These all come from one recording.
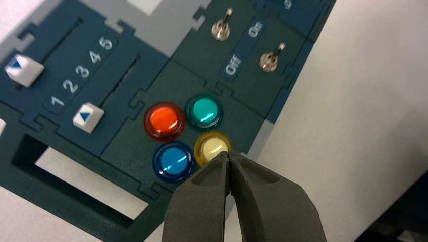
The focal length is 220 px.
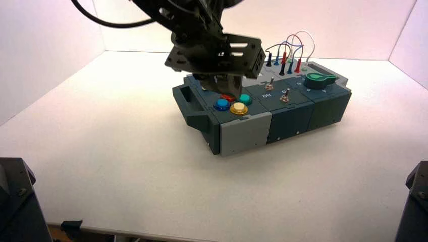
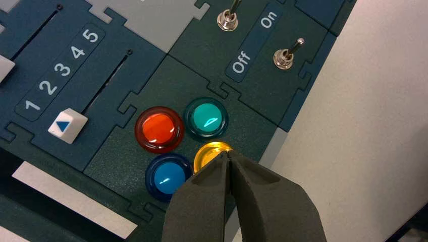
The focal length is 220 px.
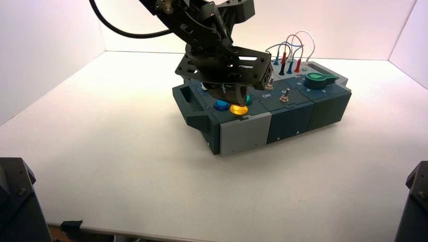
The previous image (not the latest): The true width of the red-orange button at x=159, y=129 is 33 millimeters.
